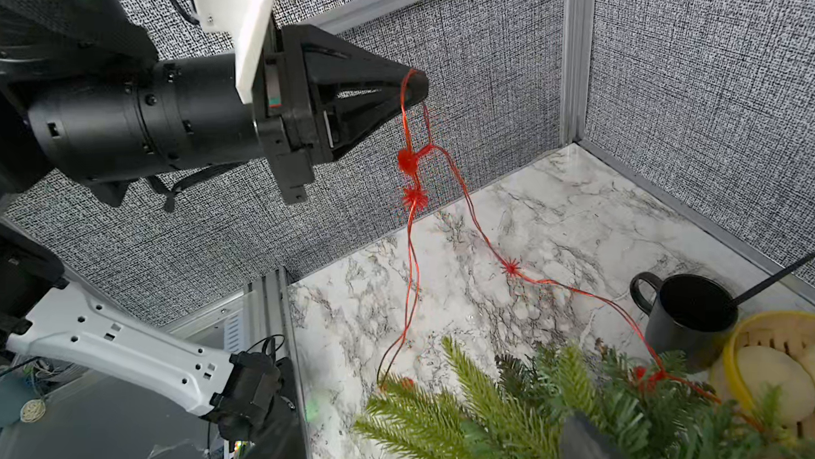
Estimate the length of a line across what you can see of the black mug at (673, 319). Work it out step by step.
True size: about 10.7 cm
Edges: (655, 351), (700, 276)
Size in the image = sqrt((700 - 655)^2 + (351 - 276)^2) = 87 px
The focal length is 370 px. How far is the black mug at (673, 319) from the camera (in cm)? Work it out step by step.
Depth = focal length * true size / size in the image = 370 * 10.7 / 87 = 45.5 cm
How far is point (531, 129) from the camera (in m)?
0.885
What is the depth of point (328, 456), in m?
0.523
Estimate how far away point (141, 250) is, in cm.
67.7
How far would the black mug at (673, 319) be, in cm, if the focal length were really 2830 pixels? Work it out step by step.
Depth = focal length * true size / size in the image = 2830 * 10.7 / 87 = 348.1 cm
